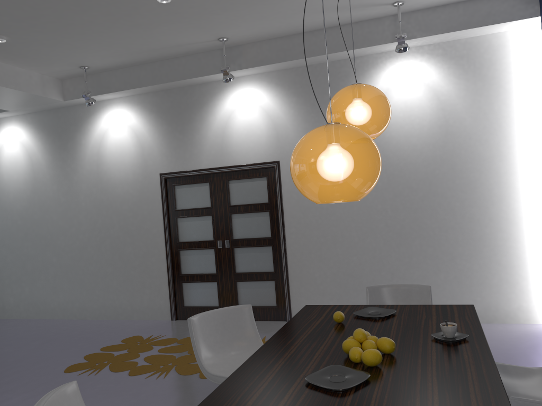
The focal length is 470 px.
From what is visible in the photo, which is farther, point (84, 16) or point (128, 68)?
point (128, 68)

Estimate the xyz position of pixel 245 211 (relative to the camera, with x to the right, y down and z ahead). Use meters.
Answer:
(-0.33, 0.11, 6.17)

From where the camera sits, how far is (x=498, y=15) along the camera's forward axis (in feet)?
15.9

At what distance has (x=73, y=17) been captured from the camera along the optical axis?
4.60 m

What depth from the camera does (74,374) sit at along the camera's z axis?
464cm

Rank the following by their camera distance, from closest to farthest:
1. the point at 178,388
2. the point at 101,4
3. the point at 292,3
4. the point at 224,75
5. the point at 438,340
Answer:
1. the point at 438,340
2. the point at 178,388
3. the point at 101,4
4. the point at 292,3
5. the point at 224,75

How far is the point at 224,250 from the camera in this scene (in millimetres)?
6285

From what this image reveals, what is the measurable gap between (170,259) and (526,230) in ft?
14.5

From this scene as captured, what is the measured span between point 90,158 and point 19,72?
1.48 metres

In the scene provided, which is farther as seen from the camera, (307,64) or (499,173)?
(307,64)

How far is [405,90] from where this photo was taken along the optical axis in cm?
546

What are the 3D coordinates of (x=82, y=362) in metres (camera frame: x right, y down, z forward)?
(-2.00, 1.70, 4.99)

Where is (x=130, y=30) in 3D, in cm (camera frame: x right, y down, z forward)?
(-151, -185, 504)

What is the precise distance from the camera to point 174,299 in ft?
21.4

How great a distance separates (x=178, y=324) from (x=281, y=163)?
8.37 feet

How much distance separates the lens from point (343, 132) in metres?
1.73

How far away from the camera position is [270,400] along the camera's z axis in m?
1.81

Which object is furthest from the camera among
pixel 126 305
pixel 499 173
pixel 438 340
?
pixel 126 305

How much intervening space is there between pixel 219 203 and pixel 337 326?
12.3 feet

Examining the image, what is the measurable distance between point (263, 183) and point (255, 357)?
390cm

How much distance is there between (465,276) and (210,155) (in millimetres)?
3488

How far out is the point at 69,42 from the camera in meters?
5.25
